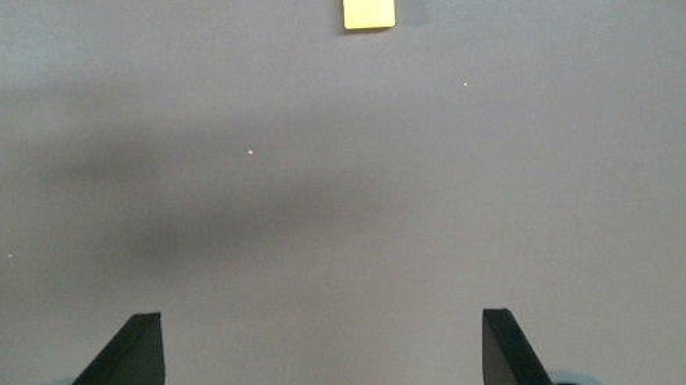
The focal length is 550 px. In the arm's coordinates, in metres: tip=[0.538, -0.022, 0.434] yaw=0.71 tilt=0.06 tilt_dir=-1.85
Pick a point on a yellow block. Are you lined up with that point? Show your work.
Yellow block: at (370, 7)
Going straight down, the gripper lands at: (365, 118)
Gap right in the picture ~ 0.008 m
Gap up in the picture ~ 0.116 m
Picture right, in the arm's axes = (cos(yaw), sin(yaw)) = (cos(0.71), sin(0.71)) = (0.758, 0.652)
Picture up, in the arm's axes = (-sin(yaw), cos(yaw)) = (-0.652, 0.758)
Move = gap right * picture right + gap up * picture up = 0.008 * (0.758, 0.652) + 0.116 * (-0.652, 0.758) = (-0.070, 0.093) m
New position = tip + move = (0.538, -0.022) + (-0.070, 0.093) = (0.468, 0.071) m
Distance to move = sqrt((-0.070)**2 + 0.093**2) = 0.116 m
Lined up (within 0.02 m)? 0.116 >= 0.02, so no
